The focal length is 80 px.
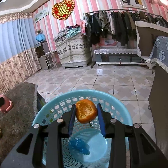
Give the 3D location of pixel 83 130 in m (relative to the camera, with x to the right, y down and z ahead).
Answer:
(-0.003, 0.225, 0.343)

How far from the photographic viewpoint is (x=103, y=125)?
7.1 centimetres

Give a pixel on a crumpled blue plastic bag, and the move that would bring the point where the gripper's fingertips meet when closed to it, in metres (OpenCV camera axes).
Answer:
[79, 146], offset (-0.024, 0.228, 0.131)

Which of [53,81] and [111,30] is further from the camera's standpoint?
[53,81]

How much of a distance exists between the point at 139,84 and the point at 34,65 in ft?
10.069

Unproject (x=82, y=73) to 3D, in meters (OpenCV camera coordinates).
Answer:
(-0.035, -0.201, 1.597)

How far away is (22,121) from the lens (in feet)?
0.568

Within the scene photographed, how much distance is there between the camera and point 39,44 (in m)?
2.124

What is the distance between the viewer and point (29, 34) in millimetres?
1927

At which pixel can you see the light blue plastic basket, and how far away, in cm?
(54, 109), 24.3 cm

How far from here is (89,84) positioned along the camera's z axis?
1.230m

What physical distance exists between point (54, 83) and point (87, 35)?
1.174m

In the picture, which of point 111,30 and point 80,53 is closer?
point 111,30

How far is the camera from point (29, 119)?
0.189 metres

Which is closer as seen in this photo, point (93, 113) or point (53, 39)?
point (93, 113)

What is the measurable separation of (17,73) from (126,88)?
113.55 inches

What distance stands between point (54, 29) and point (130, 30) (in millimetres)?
2147

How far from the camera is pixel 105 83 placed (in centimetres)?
116.6

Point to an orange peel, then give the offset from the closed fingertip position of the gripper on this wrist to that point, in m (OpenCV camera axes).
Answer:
(86, 112), offset (-0.001, 0.002, -0.024)

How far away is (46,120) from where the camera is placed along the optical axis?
20.9cm
